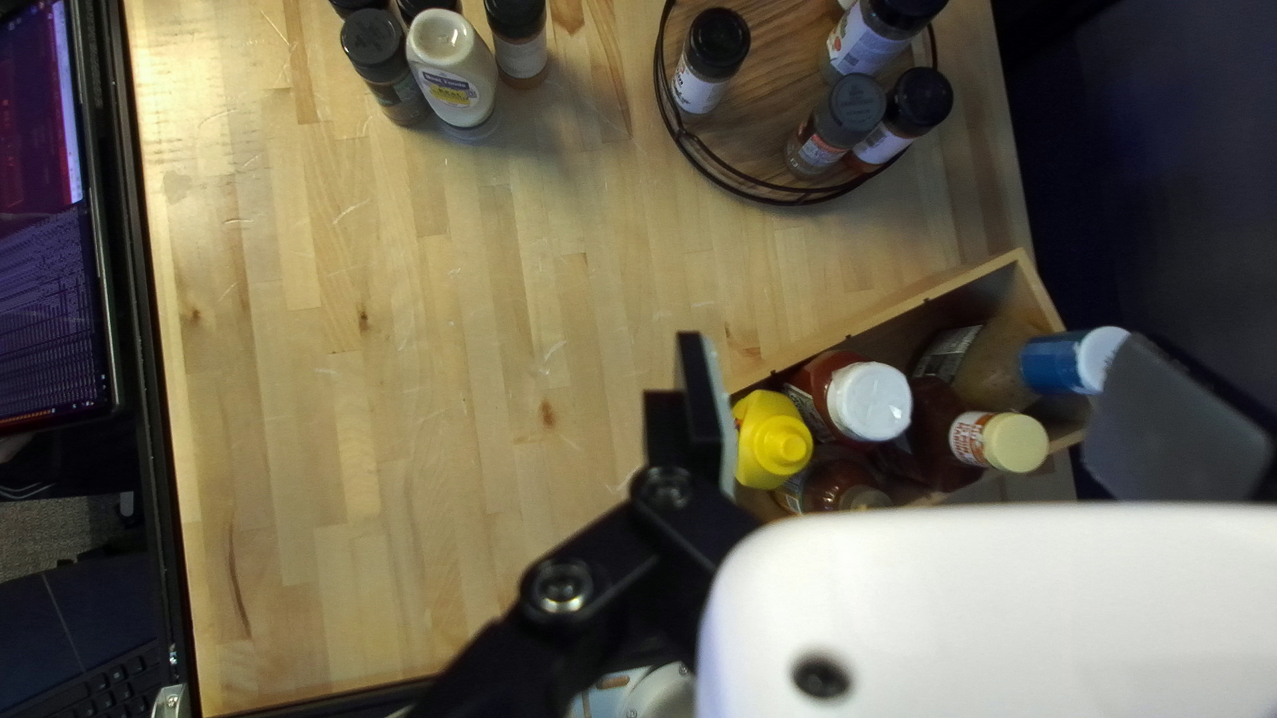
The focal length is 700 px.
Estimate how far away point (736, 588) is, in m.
0.085
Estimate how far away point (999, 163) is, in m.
0.644
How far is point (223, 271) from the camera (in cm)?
57.9
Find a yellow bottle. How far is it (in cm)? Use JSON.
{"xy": [773, 455], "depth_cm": 45.7}
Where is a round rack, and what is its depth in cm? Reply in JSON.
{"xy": [729, 140], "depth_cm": 59.7}
